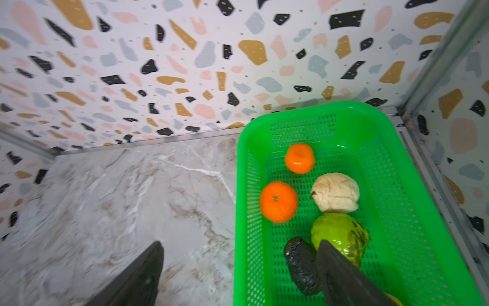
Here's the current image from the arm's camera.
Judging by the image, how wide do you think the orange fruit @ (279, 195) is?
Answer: About 6.9 cm.
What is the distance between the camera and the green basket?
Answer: About 23.6 cm.
